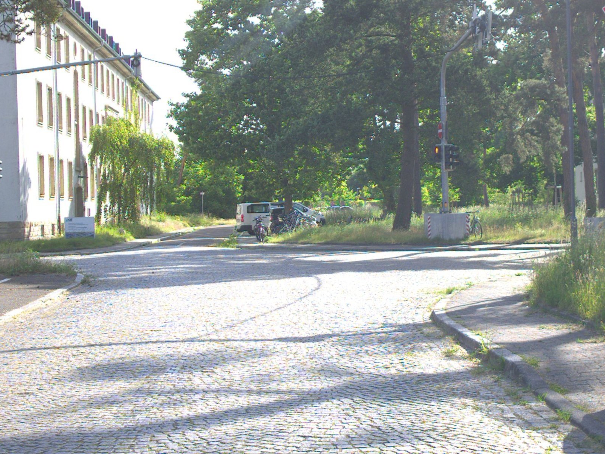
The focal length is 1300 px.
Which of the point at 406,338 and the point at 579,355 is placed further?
the point at 406,338

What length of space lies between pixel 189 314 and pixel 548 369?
8107 millimetres

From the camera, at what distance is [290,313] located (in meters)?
18.4

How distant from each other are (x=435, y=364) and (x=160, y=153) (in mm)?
63659

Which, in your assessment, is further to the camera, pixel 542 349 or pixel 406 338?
pixel 406 338

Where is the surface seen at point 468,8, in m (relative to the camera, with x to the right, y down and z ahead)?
(6.28, -8.20, 49.10)

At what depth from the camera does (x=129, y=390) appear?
10957 mm

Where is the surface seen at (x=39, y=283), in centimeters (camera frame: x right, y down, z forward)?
(-541, 115, 2656)

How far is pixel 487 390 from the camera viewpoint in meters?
11.1

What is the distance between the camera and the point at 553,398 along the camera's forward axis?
10238 millimetres

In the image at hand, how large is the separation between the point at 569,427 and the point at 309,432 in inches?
74.3

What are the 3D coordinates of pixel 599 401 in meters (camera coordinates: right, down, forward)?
(2.33, 1.36, 10.22)

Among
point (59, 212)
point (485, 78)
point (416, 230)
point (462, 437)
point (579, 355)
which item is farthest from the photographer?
point (59, 212)

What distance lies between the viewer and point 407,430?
8733 mm

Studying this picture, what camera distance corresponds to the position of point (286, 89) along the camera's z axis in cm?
6275

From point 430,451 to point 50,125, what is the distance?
5519 cm

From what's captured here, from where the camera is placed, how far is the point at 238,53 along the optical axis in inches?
2611

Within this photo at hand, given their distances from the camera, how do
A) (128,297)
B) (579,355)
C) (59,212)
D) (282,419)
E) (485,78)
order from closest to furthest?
(282,419), (579,355), (128,297), (485,78), (59,212)

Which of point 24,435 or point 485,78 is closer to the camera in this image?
point 24,435

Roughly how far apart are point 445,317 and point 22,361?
6.01 m

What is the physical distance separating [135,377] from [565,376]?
12.4ft

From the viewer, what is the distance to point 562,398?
402 inches

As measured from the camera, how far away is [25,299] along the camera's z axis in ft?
74.6
